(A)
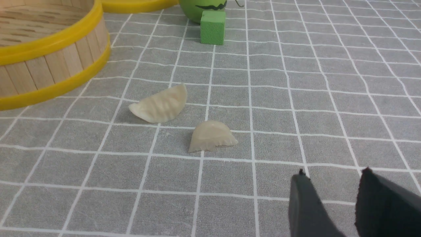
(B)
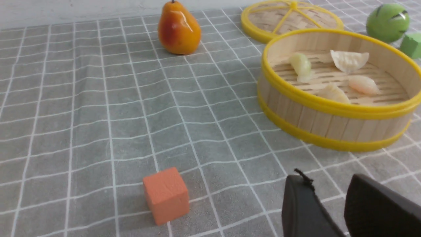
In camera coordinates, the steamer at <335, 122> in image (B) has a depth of 35 cm.
